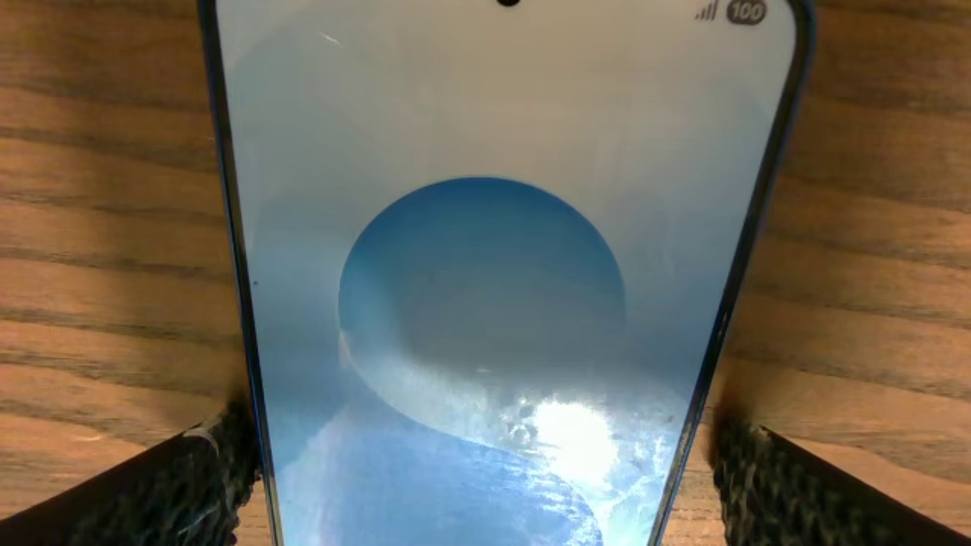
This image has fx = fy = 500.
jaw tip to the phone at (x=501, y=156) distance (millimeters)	57
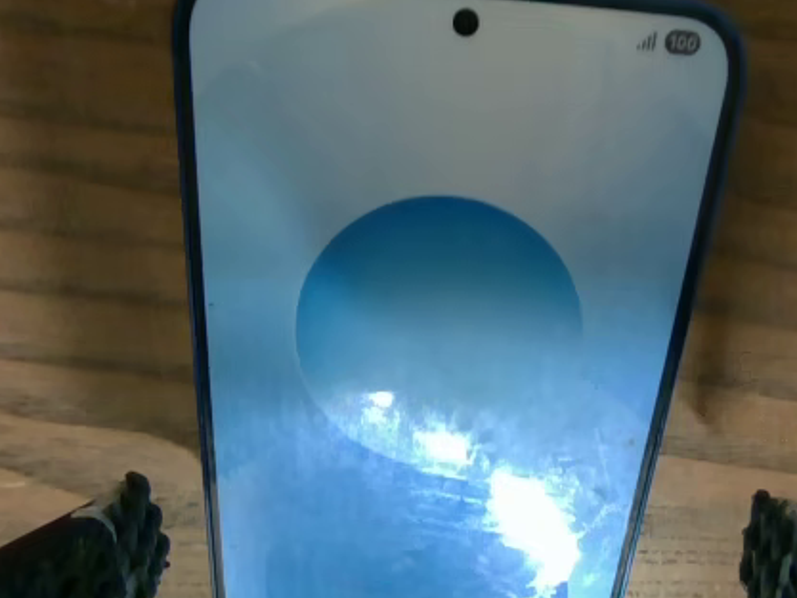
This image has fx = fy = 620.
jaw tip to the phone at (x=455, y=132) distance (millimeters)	59
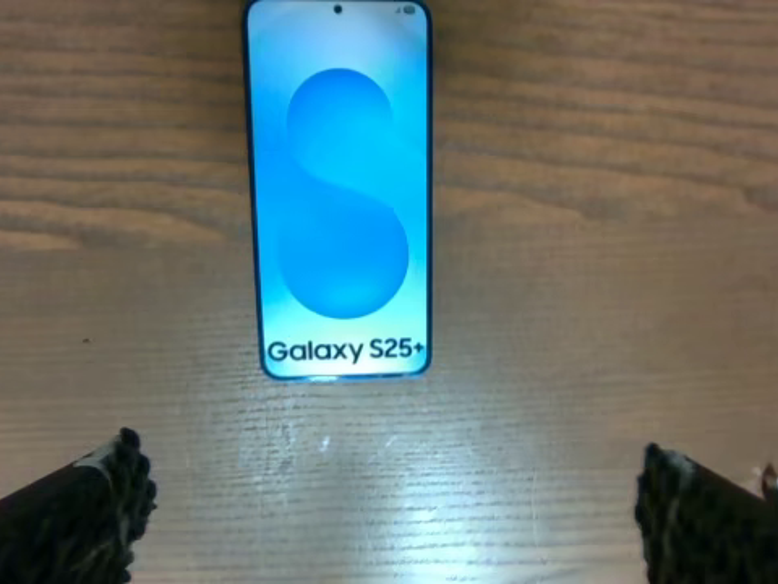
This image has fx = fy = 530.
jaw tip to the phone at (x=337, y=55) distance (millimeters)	172
